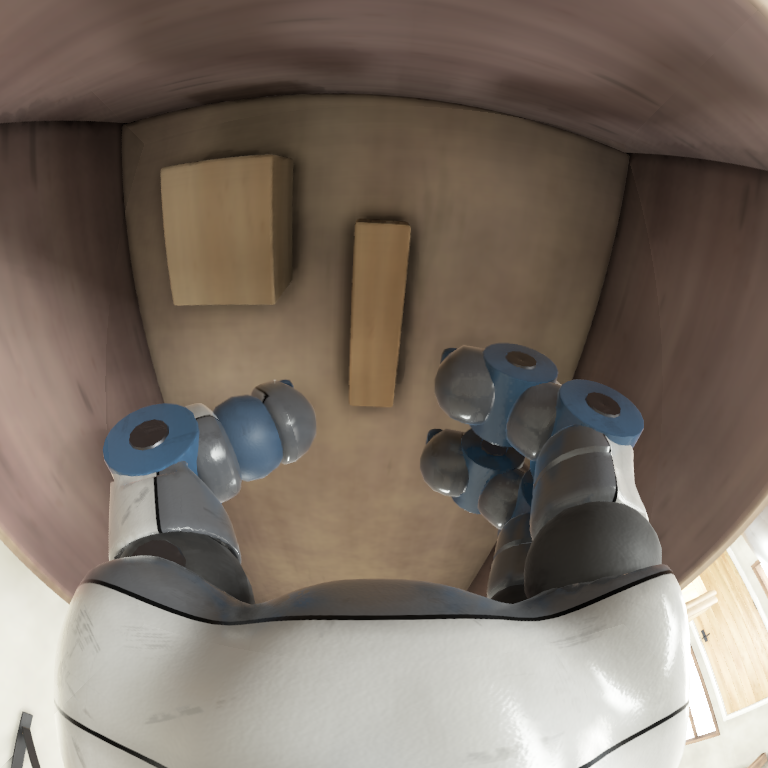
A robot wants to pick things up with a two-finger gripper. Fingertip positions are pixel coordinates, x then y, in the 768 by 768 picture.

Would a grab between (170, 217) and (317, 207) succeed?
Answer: Yes

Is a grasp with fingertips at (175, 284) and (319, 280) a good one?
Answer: Yes

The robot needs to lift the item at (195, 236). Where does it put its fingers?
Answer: [[162, 238], [331, 222]]

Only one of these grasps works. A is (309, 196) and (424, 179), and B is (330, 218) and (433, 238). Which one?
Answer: B

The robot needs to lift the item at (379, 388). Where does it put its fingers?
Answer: [[324, 313], [427, 319]]

